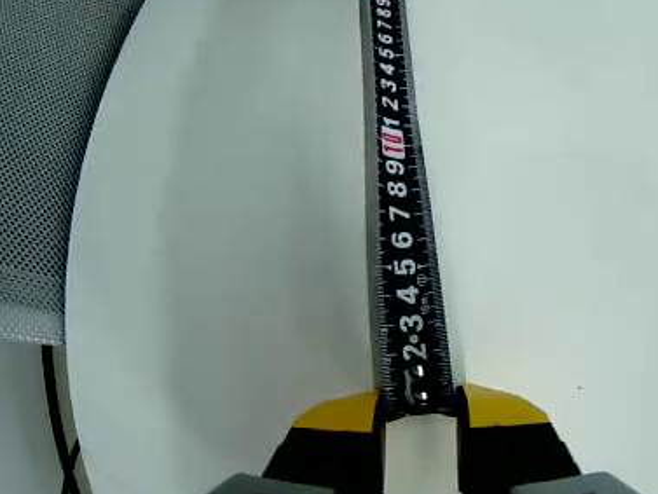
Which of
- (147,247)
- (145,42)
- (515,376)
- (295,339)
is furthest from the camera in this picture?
(145,42)

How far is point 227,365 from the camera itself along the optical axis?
146 mm

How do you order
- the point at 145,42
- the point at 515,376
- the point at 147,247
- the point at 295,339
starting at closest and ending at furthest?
1. the point at 515,376
2. the point at 295,339
3. the point at 147,247
4. the point at 145,42

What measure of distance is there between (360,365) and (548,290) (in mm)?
78

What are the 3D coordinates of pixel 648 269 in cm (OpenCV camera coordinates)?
(13.2, 1.3, 11.2)

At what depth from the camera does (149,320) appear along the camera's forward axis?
0.523ft

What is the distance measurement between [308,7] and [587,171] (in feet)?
0.568

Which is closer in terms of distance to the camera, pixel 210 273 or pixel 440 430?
pixel 440 430

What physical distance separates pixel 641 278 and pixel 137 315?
0.229 m

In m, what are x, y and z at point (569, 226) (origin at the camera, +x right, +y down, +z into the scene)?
(0.096, -0.007, 0.125)

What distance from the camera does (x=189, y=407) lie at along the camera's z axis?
147mm

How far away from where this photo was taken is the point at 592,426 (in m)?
0.107

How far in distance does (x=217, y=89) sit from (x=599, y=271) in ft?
0.665

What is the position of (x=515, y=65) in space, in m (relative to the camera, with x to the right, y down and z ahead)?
(0.086, -0.088, 0.145)

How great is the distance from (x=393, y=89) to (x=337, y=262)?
7.6 centimetres

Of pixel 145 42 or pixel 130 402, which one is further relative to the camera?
pixel 145 42

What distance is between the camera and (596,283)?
0.118 meters

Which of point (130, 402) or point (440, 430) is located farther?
point (130, 402)

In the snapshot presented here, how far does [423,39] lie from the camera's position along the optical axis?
159mm

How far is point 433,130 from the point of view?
14.7 centimetres

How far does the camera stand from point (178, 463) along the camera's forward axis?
0.143 meters

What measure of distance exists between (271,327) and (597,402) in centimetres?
13.4

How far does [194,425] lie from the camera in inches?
5.69
